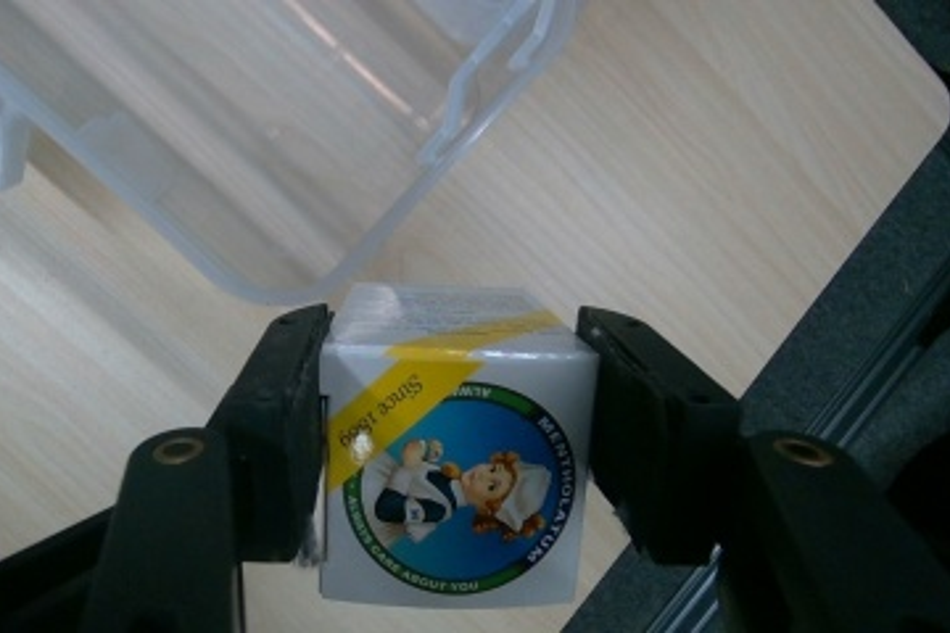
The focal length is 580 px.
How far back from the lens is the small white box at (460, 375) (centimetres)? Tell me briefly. That's 8.2 cm.
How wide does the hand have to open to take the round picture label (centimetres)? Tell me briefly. 3.4 cm
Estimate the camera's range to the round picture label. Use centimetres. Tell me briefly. About 8.5 cm from the camera.
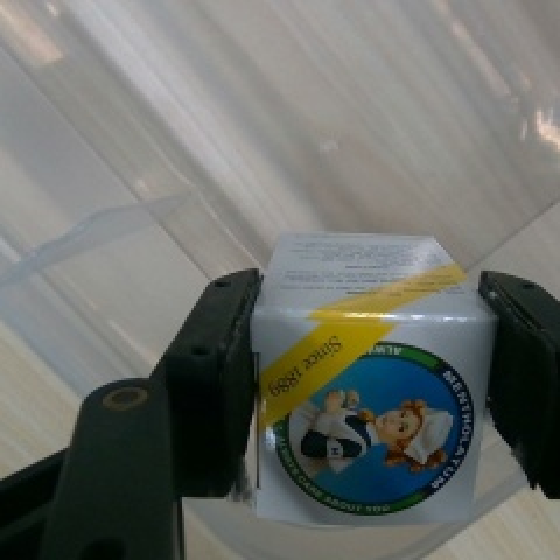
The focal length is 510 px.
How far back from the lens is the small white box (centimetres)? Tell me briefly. That's 8.1 cm.
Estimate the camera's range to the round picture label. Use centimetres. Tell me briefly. About 8.5 cm from the camera.
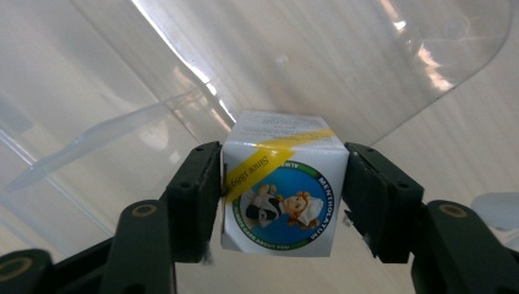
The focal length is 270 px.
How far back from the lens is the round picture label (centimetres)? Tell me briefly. That's 8.4 cm.
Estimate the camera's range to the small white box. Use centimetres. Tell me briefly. About 8.0 cm from the camera.
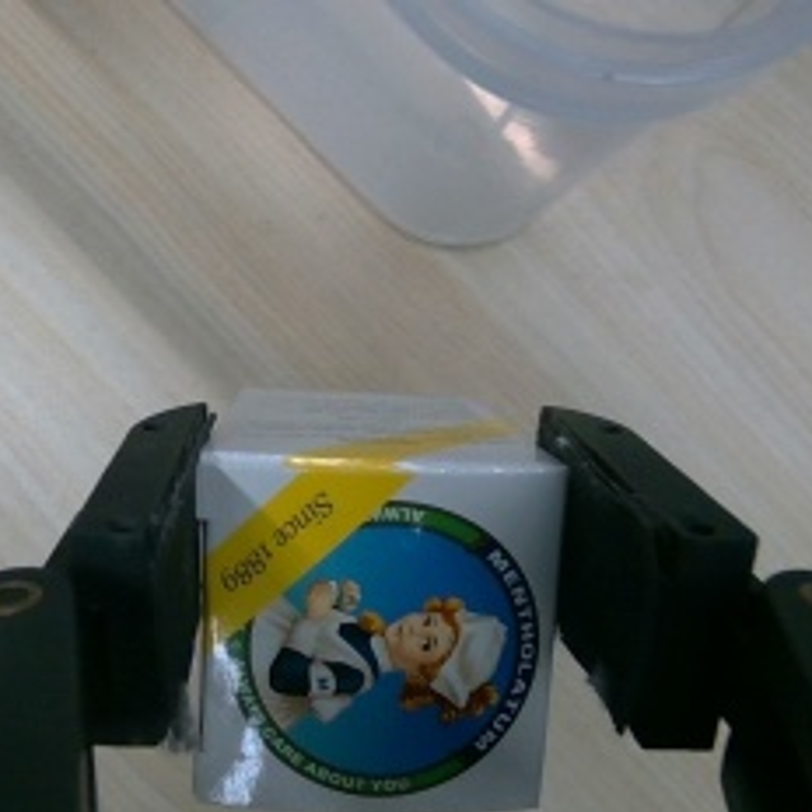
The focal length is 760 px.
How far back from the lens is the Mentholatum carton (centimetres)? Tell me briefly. That's 8.1 cm.
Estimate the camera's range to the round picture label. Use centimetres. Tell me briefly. About 8.3 cm from the camera.
